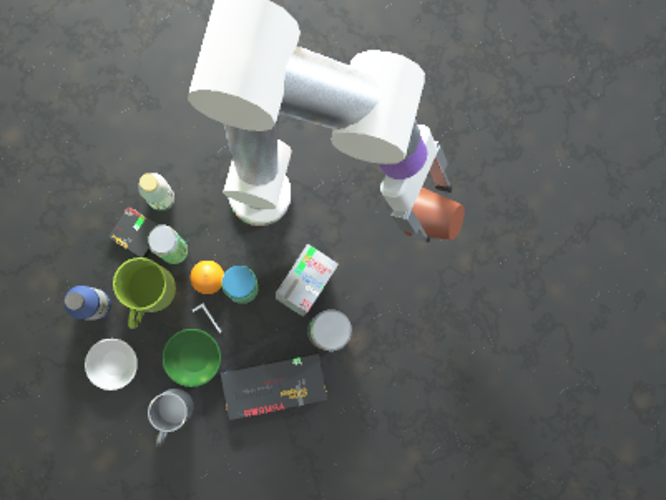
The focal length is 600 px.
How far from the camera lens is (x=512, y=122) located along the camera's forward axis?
126.6 cm

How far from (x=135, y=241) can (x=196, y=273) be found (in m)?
0.14

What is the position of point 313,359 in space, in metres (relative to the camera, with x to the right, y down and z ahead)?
(-0.038, 0.209, 1.121)

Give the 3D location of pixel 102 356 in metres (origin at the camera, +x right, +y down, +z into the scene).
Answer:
(-0.440, 0.202, 1.109)

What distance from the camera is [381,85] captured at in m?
0.70

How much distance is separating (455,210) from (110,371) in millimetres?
700

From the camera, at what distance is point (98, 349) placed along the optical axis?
1100mm

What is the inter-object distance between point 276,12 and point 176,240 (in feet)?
1.73

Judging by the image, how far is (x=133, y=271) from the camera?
1125mm

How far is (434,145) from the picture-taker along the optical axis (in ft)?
2.87

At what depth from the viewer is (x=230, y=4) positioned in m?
0.60

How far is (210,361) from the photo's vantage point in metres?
1.13

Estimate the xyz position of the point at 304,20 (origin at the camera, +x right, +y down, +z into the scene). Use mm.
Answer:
(-59, -459, 1252)

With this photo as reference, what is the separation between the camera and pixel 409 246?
1.21 m

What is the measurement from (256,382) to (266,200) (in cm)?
35.4

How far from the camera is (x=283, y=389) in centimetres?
110.7

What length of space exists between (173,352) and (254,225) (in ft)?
0.96
